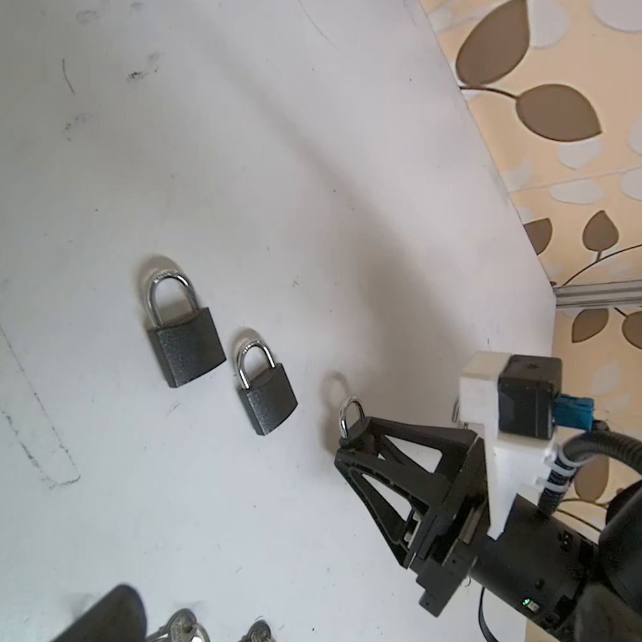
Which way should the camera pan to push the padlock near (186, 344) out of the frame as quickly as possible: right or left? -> right
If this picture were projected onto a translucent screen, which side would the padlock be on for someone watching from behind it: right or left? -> right
